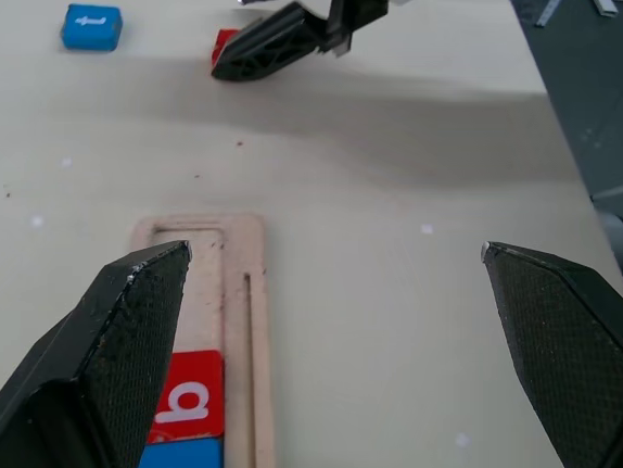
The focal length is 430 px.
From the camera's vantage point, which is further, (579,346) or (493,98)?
(493,98)

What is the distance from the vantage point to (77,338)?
2.39 inches

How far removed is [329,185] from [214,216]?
0.06m

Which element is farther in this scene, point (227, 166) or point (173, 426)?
point (227, 166)

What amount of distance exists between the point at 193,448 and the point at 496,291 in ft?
0.37

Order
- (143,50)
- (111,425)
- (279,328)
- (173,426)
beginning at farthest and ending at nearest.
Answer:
(143,50), (279,328), (173,426), (111,425)

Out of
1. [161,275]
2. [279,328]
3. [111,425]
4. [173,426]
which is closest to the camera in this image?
[111,425]

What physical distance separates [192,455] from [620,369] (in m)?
0.13

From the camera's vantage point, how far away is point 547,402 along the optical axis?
0.08m

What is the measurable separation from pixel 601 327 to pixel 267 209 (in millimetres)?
162

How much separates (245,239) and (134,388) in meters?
0.13

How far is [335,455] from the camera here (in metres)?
0.16

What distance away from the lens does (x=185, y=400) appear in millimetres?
153

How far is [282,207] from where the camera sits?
0.697 feet

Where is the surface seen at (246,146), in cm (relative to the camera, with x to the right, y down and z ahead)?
(-3.5, -4.8, 23.0)

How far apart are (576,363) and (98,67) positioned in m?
0.28

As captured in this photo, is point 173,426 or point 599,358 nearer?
point 599,358

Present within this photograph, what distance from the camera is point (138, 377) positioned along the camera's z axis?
0.07m

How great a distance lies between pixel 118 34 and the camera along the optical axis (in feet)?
0.87

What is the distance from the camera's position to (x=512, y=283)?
0.298 feet

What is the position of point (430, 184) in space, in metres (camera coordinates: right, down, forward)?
(0.063, -0.027, 0.229)

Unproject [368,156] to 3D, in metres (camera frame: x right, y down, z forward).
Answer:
(0.031, -0.042, 0.234)

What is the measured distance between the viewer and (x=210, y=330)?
0.578 ft
